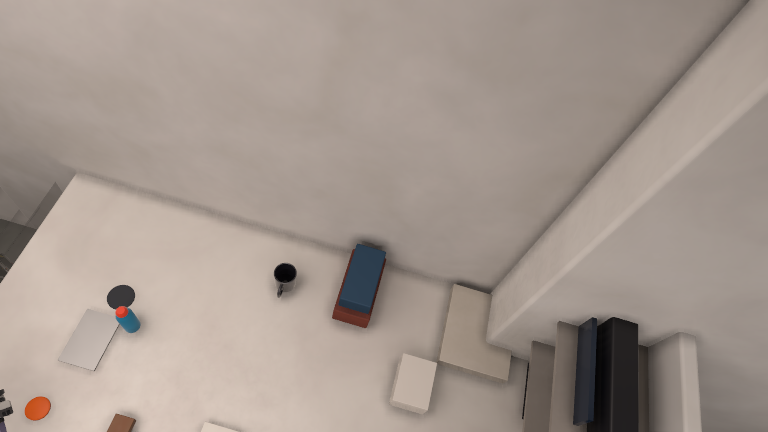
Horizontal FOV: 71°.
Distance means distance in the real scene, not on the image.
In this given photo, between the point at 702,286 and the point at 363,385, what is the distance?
42.18 inches

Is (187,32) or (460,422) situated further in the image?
(460,422)

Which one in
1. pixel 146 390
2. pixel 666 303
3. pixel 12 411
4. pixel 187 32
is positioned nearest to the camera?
pixel 187 32

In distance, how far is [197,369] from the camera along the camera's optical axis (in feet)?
5.780

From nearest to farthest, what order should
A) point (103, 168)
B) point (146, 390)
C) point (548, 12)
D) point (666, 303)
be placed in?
point (548, 12) → point (666, 303) → point (146, 390) → point (103, 168)

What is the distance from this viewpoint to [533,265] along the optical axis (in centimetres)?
162.7

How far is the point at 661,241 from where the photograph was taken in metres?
1.168

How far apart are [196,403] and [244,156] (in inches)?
31.57

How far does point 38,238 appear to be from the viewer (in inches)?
74.63

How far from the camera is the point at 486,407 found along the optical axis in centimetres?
184.8

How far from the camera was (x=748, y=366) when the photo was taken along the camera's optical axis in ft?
5.132

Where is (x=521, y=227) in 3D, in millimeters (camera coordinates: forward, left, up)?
(1629, -418, -35)

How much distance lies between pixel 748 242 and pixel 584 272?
361mm

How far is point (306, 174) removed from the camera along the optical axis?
5.494 feet

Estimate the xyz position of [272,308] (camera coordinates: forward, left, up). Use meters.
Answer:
(1.903, 0.396, -0.328)

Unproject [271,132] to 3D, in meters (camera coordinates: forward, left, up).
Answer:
(1.538, 0.323, 0.240)

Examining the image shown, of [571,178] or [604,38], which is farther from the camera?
[571,178]

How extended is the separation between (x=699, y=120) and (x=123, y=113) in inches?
60.21

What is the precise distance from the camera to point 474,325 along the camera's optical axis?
6.355 ft

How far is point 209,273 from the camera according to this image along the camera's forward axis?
1.930 meters

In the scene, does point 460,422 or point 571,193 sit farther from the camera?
point 460,422

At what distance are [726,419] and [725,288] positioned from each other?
101.4cm

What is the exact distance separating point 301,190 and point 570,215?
0.841 metres
